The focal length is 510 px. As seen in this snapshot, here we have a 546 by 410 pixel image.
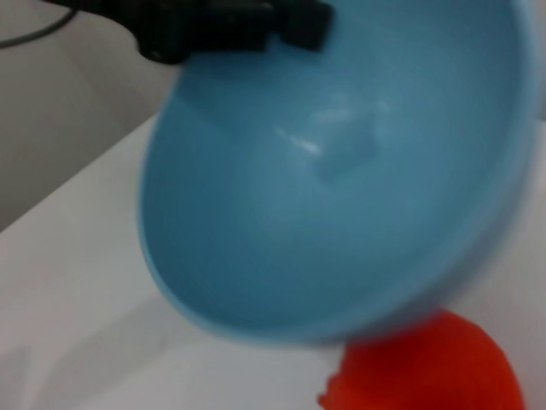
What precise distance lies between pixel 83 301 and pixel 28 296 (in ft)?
0.273

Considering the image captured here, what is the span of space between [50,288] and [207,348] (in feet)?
0.742

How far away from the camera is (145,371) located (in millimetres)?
389

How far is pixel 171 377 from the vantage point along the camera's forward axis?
375mm

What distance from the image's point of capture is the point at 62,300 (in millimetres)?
498

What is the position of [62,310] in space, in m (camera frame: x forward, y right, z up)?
(0.487, -0.202, -0.097)

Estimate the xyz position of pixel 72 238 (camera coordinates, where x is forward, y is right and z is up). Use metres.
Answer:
(0.569, -0.225, -0.036)

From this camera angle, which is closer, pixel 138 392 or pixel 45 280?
pixel 138 392

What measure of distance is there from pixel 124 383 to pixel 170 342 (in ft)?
0.142

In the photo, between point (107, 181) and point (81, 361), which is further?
point (107, 181)

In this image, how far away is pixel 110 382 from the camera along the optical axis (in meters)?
0.397

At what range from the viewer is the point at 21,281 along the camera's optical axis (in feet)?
1.814

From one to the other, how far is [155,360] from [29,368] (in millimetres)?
135

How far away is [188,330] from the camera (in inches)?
15.76

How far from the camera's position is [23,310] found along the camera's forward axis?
514 mm

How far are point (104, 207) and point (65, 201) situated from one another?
0.275 feet

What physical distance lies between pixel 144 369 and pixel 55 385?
8.7cm

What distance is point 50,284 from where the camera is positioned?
1.725 feet

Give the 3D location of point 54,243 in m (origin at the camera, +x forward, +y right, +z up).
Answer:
(0.579, -0.250, -0.041)

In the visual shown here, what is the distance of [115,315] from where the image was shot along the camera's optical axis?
44.9 cm
